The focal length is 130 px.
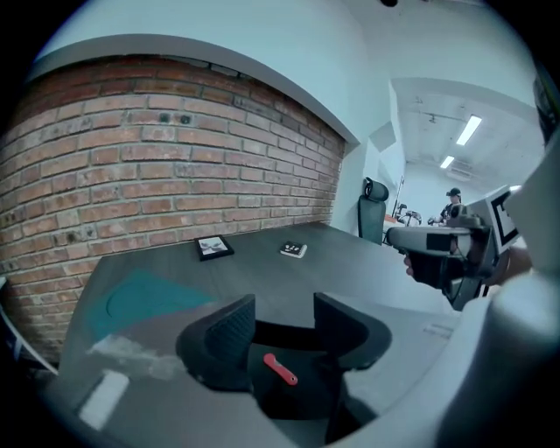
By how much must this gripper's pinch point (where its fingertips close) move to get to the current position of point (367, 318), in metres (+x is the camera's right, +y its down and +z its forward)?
(0.032, -0.010, -0.062)

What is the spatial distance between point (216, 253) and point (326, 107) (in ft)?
2.578

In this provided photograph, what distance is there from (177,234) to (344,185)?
108.9 centimetres

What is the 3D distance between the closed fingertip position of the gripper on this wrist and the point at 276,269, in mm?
275

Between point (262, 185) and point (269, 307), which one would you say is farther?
point (262, 185)

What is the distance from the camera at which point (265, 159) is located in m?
0.538

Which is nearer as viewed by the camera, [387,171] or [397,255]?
[397,255]

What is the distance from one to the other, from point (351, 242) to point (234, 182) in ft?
2.039

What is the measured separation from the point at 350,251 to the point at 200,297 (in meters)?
0.564

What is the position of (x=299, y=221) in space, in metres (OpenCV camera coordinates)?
(0.112, -0.033, 0.822)

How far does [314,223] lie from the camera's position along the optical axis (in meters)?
0.880

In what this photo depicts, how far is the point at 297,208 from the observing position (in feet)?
2.537

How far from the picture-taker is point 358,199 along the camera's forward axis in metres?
0.895

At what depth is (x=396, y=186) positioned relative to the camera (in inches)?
85.42

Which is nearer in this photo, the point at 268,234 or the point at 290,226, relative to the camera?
the point at 268,234

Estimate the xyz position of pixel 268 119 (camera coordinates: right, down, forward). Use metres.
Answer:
(-0.059, -0.464, 0.473)

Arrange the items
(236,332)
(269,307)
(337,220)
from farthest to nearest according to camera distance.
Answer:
(337,220), (269,307), (236,332)

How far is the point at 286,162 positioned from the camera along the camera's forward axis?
2.010 feet

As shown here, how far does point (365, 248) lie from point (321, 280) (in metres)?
0.379

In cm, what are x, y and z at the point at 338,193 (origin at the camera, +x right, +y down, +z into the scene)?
(45.5, -27.0, 100.3)

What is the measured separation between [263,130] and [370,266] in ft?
2.284

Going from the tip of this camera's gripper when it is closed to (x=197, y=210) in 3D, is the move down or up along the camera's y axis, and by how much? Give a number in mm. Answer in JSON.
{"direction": "up", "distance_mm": 114}

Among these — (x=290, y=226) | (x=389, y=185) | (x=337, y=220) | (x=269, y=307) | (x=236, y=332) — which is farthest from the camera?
(x=389, y=185)

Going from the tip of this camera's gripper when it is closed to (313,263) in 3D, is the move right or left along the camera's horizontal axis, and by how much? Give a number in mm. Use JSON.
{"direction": "right", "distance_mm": 98}

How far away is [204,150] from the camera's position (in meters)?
0.376

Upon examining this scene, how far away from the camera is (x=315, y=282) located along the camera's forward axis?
0.340 m

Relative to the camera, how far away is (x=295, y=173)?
2.208ft
